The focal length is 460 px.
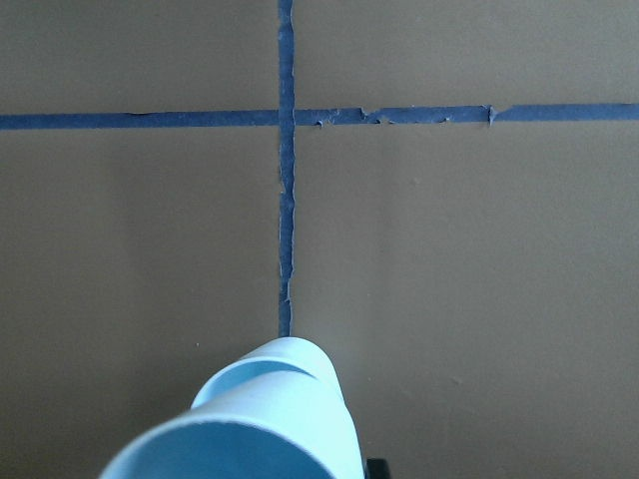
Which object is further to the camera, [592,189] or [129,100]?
[129,100]

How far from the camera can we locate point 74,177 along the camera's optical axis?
1.003ft

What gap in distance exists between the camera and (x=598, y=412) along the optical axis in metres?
0.284

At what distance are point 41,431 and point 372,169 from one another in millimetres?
285

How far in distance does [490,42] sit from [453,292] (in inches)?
6.12

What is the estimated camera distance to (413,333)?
291 millimetres

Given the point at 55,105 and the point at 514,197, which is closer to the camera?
the point at 514,197

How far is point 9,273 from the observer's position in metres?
0.312

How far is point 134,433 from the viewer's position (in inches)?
12.14

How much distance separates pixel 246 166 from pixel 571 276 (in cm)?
21.4

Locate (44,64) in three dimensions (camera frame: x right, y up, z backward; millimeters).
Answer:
(-183, 115, -305)

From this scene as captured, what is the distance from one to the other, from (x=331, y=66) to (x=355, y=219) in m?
0.097

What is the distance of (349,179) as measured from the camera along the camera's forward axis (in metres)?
0.291

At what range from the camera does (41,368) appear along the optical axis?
31.2 cm

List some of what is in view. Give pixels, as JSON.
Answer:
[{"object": "held cup", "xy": [260, 443]}]

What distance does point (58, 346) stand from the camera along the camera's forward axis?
0.311m

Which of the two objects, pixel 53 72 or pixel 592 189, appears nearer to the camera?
pixel 592 189

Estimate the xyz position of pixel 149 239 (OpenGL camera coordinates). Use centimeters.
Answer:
(-11.3, -0.1, -30.3)
